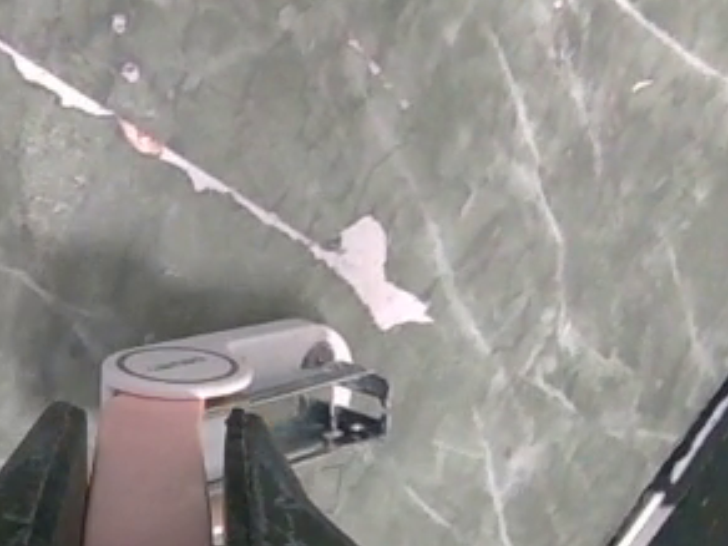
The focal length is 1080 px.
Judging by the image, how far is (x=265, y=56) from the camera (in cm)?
20.1

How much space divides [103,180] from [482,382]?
0.110m

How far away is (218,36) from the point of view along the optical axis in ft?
0.637

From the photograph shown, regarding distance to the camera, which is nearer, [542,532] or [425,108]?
[425,108]

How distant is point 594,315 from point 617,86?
0.057 meters

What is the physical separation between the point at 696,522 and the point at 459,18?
0.179 metres

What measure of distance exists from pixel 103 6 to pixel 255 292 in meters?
0.066

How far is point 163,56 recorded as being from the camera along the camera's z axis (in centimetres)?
19.0

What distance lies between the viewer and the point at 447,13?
0.717ft

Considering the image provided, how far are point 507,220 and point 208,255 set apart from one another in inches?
2.86

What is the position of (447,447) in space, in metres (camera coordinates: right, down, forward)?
(0.019, 0.042, 0.263)

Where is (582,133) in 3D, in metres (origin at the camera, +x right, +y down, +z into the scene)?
(0.047, -0.031, 0.249)

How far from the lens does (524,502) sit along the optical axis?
11.22 inches

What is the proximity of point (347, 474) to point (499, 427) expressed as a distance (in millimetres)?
43

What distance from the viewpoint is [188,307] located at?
211 mm

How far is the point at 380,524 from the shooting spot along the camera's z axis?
0.261m

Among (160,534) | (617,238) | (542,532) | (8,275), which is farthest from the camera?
(542,532)

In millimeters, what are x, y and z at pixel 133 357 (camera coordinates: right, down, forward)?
(-39, 14, 179)

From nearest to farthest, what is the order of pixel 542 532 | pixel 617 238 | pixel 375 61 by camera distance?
pixel 375 61 < pixel 617 238 < pixel 542 532

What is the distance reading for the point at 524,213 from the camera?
24.8 centimetres

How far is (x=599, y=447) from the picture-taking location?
292 millimetres

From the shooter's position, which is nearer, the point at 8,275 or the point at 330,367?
the point at 8,275
